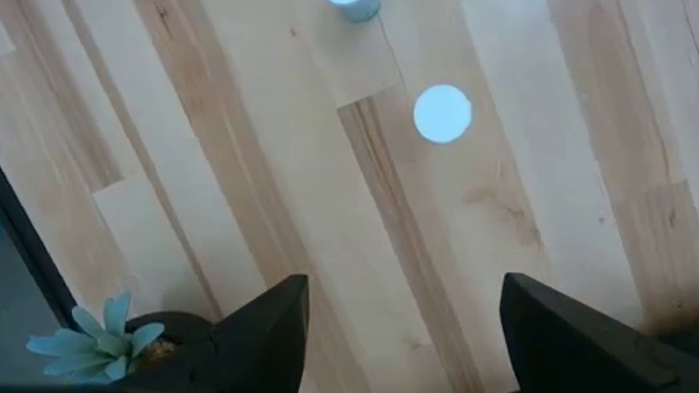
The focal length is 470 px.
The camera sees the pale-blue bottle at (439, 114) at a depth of 0.215 m.
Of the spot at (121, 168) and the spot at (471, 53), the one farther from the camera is the spot at (121, 168).
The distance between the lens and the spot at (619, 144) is 0.262 m.
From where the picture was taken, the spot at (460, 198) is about 0.282 m away.
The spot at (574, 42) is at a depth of 0.256 m.
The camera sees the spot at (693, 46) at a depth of 0.247 m.
